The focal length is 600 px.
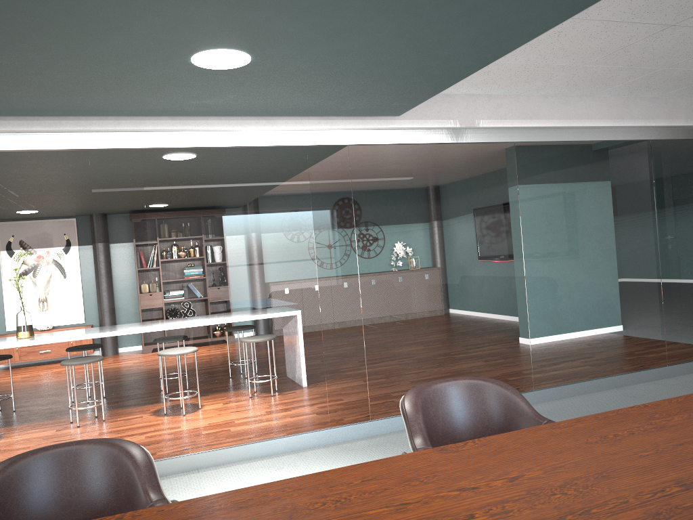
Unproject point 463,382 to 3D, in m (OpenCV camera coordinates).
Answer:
(0.37, 0.38, 1.89)

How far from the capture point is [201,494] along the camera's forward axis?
123 inches

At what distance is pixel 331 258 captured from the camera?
3808mm

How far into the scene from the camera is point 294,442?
3.69m

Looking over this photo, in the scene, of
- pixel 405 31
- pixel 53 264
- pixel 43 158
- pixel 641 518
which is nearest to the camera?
pixel 641 518

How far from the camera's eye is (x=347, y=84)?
3034mm

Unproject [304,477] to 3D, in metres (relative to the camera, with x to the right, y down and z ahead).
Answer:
(-0.09, 0.47, 1.31)

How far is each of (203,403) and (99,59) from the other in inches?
78.9

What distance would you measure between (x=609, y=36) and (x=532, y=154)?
1.29 metres

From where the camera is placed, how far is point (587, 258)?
4.49 metres

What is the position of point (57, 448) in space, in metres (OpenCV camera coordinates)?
(-0.72, 0.47, 1.51)

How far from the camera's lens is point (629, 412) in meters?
1.58

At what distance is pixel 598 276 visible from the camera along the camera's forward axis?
4.53 meters

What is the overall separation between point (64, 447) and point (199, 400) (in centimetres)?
204

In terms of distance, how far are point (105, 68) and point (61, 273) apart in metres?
6.87

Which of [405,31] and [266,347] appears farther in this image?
[266,347]

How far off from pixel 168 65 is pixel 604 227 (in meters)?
3.43

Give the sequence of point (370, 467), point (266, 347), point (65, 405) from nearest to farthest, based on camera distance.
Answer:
point (370, 467), point (266, 347), point (65, 405)

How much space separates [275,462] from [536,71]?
2.81m

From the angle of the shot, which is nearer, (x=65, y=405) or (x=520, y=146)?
(x=520, y=146)

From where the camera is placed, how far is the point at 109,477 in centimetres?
149

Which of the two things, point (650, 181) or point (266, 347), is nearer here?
point (266, 347)

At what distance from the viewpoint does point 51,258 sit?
8520mm
